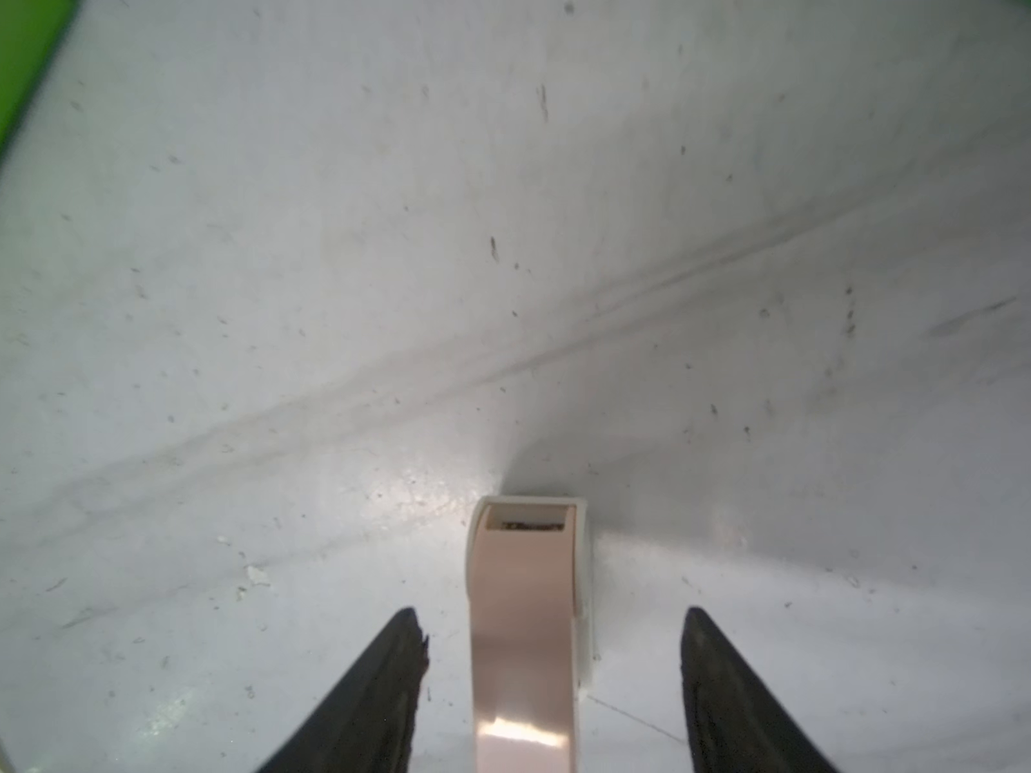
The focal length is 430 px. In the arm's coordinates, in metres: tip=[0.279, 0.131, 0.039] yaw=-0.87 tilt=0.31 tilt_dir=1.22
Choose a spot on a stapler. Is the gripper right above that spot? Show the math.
Stapler: pixel (524, 601)
Spot straight below the gripper: (553, 632)
Gap right in the image ≈ -0.006 m
Gap up in the image ≈ 0.007 m
Image right, in the arm's axes = (cos(yaw), sin(yaw)) = (cos(-0.87), sin(-0.87)) = (0.645, -0.764)
Image up, in the arm's axes = (-sin(yaw), cos(yaw)) = (0.764, 0.645)
Move = gap right × image right + gap up × image up = -0.006 × (0.645, -0.764) + 0.007 × (0.764, 0.645) = (0.001, 0.009) m
New position = tip + move = (0.279, 0.131) + (0.001, 0.009) = (0.280, 0.140) m
Distance to move = √(0.001² + 0.009²) = 0.009 m
Lined up (within 0.02 m)? 0.009 < 0.02, so yes
